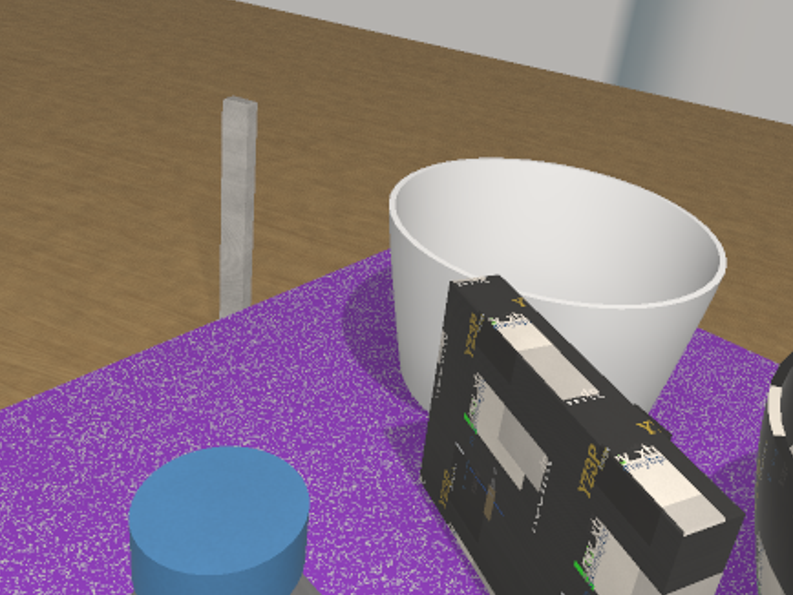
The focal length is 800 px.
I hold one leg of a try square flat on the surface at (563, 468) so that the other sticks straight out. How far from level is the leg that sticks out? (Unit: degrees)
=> 0
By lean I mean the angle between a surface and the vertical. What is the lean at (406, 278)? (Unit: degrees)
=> 9
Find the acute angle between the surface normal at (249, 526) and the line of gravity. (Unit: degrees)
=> 0
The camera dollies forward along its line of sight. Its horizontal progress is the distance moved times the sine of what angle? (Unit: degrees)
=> 60
